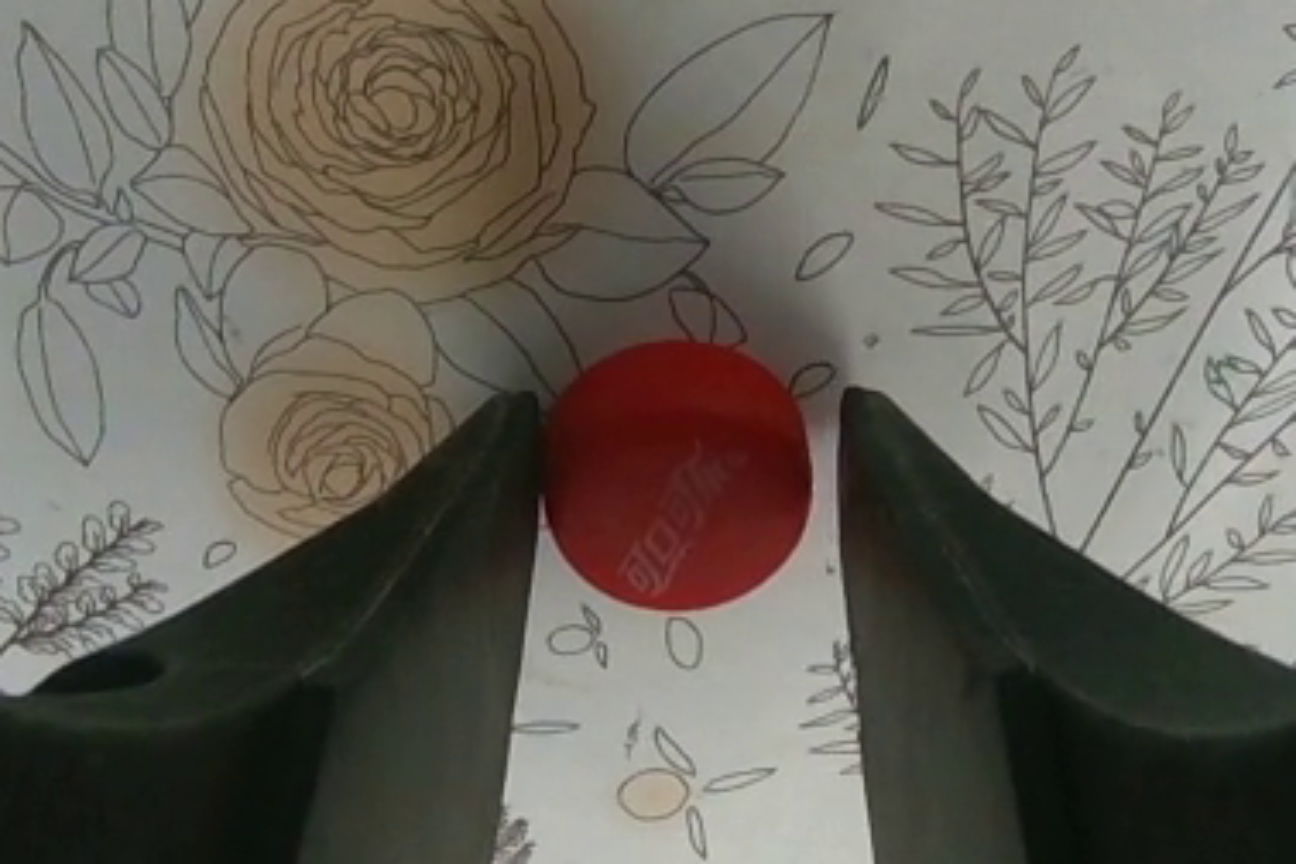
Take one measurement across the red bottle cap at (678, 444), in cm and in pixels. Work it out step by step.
True size ≈ 3.0 cm
Edges: (678, 344), (678, 608)
Size in pixels = 608 - 344 = 264 px
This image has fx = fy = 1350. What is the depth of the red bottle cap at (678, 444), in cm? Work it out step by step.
Depth = focal length × true size / size in pixels = 1350 × 3.0 / 264 = 15.3 cm
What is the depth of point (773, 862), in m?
0.184
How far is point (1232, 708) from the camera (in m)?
0.040
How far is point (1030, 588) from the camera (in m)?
0.091
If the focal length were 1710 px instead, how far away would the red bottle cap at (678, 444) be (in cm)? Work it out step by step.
Depth = focal length × true size / size in pixels = 1710 × 3.0 / 264 = 19.4 cm
